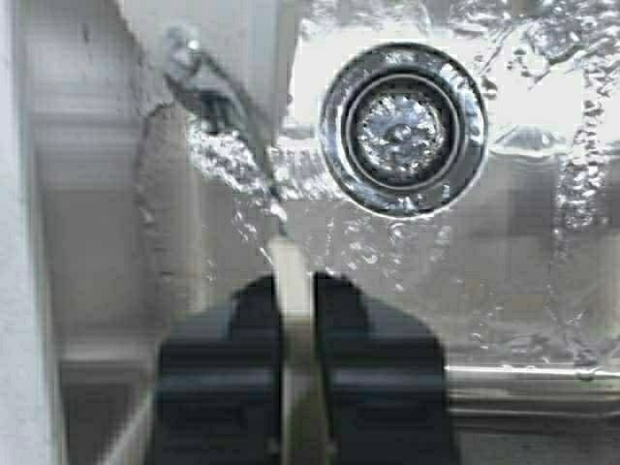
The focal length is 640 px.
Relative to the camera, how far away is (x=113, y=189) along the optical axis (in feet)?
1.066

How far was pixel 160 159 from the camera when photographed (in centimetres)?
36.1

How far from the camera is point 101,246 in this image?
32.2 cm

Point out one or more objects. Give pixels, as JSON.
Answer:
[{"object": "drain strainer", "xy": [404, 127]}]

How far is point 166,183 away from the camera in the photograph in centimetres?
37.0

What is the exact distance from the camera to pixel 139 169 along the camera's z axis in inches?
13.30

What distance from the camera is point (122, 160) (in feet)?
1.090
